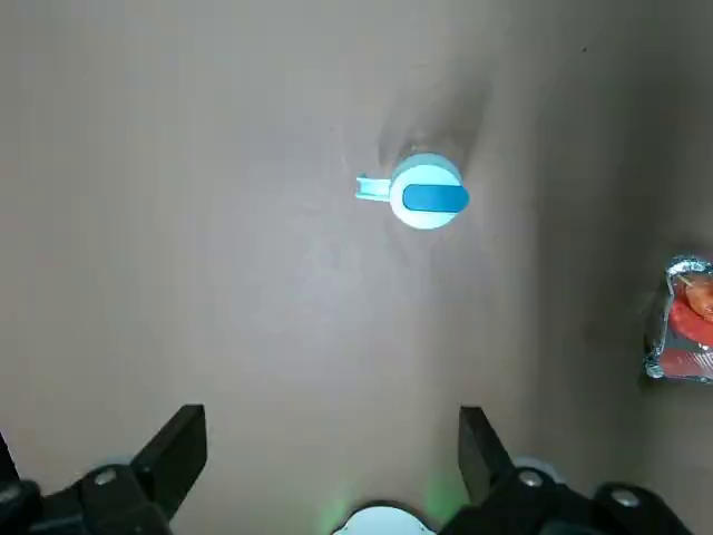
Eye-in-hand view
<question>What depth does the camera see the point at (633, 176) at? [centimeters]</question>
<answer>50.8 cm.</answer>
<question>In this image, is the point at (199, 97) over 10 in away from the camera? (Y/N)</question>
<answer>Y.</answer>
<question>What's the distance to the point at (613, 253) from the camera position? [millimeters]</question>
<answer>537 mm.</answer>
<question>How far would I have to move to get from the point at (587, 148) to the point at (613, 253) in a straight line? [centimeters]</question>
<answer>13.5 cm.</answer>
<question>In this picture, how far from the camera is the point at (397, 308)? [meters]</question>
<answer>0.595 m.</answer>
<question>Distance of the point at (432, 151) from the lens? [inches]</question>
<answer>20.8 in.</answer>
